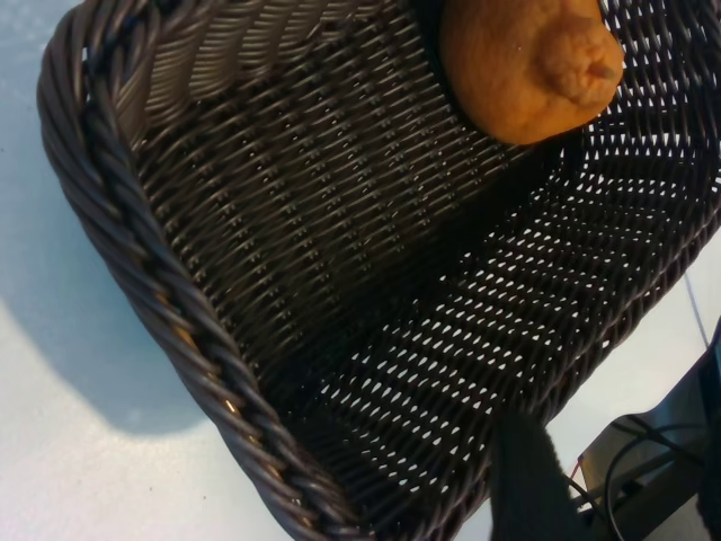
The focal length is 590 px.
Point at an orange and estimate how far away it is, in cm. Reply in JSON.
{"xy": [525, 62], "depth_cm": 22.8}
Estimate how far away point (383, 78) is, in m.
0.25
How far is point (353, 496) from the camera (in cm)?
19.0
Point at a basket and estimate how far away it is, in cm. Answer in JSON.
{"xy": [123, 213], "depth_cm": 14.1}
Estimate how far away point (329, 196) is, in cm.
24.4
